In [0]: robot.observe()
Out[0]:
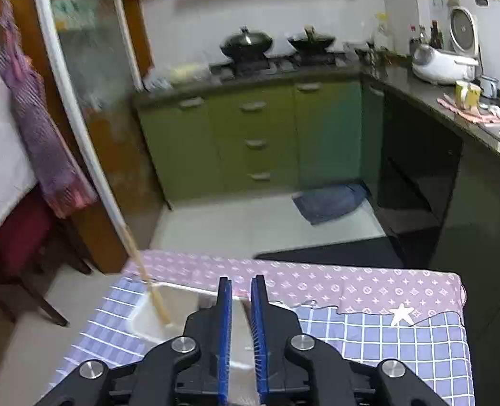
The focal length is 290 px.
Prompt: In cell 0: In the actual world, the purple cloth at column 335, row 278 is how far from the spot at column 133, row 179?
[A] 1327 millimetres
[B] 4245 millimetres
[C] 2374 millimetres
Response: A

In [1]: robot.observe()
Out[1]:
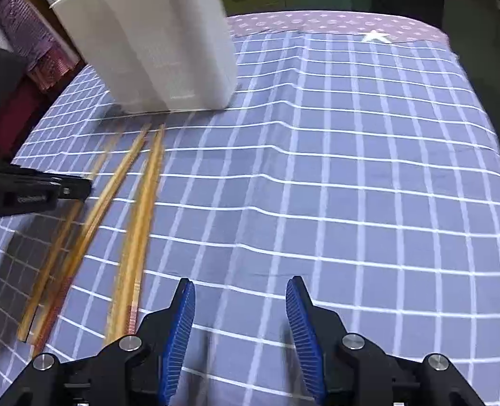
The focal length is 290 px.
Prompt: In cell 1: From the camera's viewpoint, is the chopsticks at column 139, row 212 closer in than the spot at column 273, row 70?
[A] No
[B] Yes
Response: B

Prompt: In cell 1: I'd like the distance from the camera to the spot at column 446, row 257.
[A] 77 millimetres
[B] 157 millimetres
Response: B

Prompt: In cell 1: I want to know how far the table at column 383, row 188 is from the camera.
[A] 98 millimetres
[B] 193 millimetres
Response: B

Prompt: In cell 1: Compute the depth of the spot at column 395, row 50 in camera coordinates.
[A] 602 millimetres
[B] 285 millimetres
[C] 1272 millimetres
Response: B

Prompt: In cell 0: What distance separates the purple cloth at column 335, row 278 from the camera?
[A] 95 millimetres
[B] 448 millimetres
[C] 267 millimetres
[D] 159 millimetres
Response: B

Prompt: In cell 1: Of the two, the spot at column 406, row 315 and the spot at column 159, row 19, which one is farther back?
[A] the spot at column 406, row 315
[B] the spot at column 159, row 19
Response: B

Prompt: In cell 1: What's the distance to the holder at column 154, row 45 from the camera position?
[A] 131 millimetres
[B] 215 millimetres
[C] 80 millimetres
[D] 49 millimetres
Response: B

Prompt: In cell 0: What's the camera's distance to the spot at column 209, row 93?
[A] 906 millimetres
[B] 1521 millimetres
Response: B

